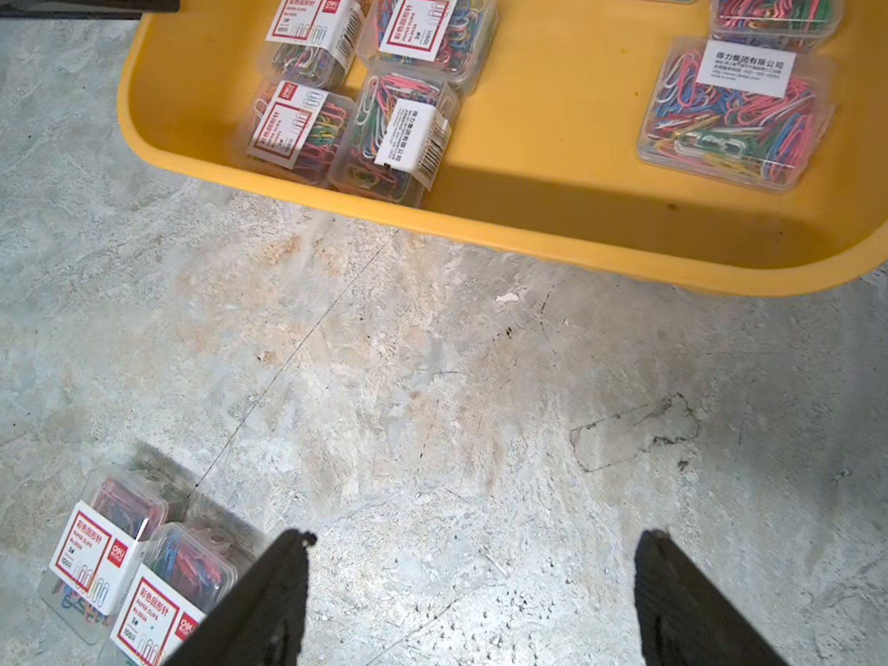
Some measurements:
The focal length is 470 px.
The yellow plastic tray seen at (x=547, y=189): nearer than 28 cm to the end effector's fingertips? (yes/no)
yes
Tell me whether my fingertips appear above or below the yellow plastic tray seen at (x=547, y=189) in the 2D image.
below
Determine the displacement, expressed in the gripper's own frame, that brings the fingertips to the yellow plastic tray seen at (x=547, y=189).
4.2 cm to the right; 2.2 cm up; 18.1 cm forward
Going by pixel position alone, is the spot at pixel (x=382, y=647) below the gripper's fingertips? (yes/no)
yes
